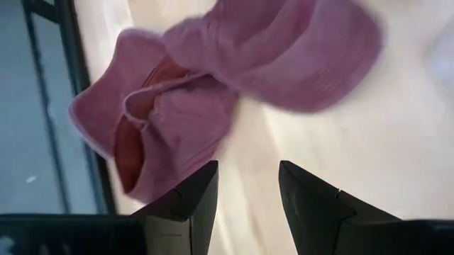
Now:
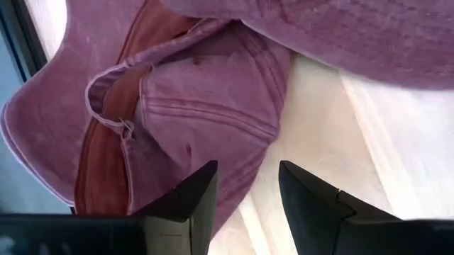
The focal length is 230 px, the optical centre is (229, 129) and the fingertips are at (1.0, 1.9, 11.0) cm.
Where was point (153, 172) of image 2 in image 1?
[159, 149]
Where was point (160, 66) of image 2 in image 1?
[171, 91]
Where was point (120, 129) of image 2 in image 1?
[140, 123]
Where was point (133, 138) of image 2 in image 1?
[148, 130]
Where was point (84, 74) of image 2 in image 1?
[118, 92]
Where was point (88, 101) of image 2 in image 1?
[124, 106]
